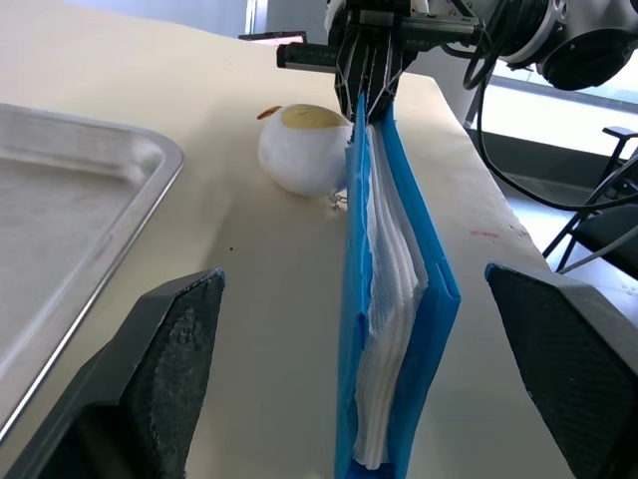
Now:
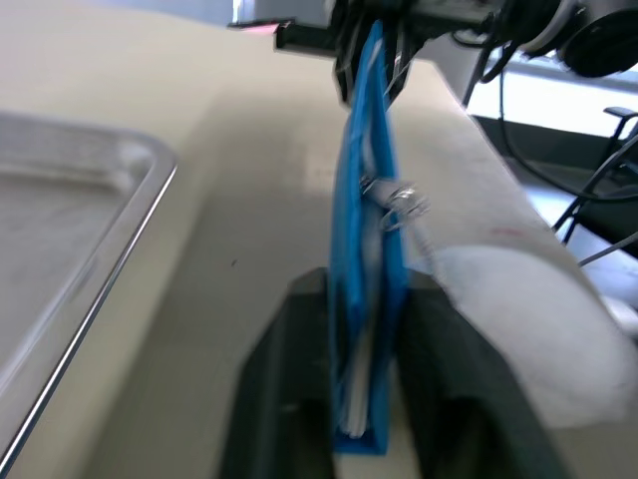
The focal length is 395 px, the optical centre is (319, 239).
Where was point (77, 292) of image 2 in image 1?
[95, 260]
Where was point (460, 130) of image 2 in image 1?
[449, 140]
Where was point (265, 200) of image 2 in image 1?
[262, 196]
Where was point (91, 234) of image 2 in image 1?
[105, 218]
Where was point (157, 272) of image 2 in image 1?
[162, 254]
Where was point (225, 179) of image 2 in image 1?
[227, 176]
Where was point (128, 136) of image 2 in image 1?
[141, 134]
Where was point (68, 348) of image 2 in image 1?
[87, 303]
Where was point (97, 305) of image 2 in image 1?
[111, 271]
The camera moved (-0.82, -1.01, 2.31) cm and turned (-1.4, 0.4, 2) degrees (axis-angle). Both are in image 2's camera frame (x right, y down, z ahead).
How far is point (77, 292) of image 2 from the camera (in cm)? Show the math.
Same point in image 1: (95, 260)
Lens distortion: small
Corrected for the turn = (95, 260) rotated by (1.4, -0.4, -2) degrees = (92, 258)
Parallax in y = 258 − 292 = -34 px
Pixels from centre = 258 − 239 = 19 px
Depth = (focal length × move down − pixels from centre × move ahead) ÷ parallax = (395 × (-1.01) − 19 × 2.31) ÷ (-34) = (-398.95 − 43.89) ÷ (-34) = -442.84 ÷ (-34) = 13.0 cm
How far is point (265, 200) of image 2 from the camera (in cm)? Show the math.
Same point in image 1: (262, 196)
Lens distortion: small
Corrected for the turn = (262, 196) rotated by (1.4, -0.4, -2) degrees = (257, 188)
Parallax in y = 188 − 200 = -12 px
Pixels from centre = 188 − 239 = -51 px
Depth = (focal length × move down − pixels from centre × move ahead) ÷ parallax = (395 × (-1.01) − (-51) × 2.31) ÷ (-12) = (-398.95 − (-117.81)) ÷ (-12) = -281.14 ÷ (-12) = 23.4 cm
